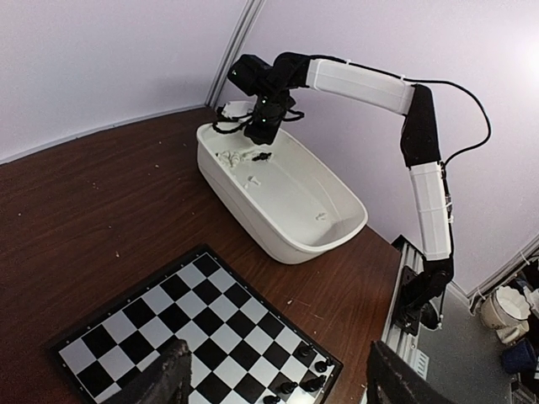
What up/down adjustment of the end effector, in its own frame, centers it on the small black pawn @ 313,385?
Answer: Down: 25.6cm.
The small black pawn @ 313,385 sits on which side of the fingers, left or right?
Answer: Right.
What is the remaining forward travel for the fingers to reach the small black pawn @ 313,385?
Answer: Around 13.7cm.
